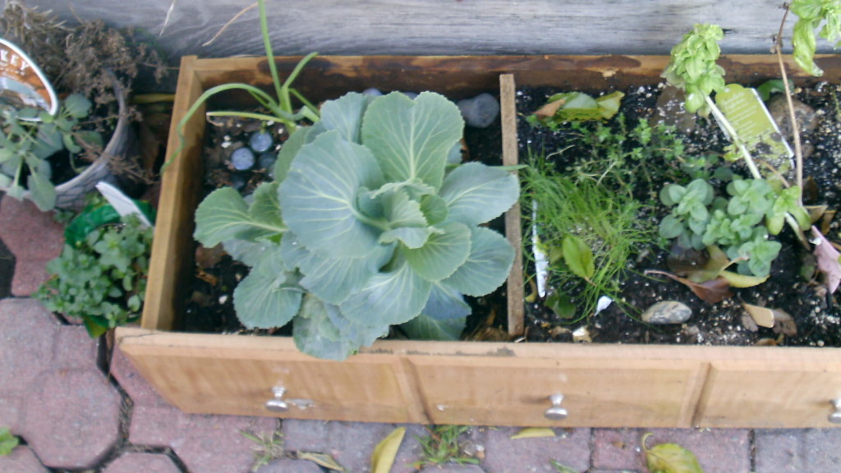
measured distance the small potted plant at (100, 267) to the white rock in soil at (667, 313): 2.7 feet
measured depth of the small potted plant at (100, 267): 5.1 feet
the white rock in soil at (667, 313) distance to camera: 4.7 feet
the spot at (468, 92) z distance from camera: 5.2 feet
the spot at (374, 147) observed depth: 4.2 feet
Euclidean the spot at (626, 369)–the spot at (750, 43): 1.8 feet
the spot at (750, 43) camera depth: 5.1 feet
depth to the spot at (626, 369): 4.5 feet
